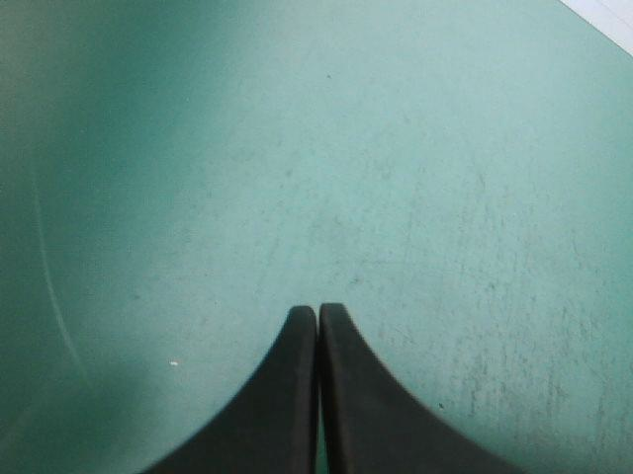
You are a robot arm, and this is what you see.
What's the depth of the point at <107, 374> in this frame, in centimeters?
Somewhere near 23 centimeters.
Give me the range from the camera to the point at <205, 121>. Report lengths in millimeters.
295 millimeters.
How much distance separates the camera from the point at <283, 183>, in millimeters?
The camera is 307 millimeters from the point at <283, 183>.
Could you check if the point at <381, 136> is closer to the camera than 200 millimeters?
No.
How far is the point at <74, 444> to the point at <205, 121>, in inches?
Somewhere around 7 inches.
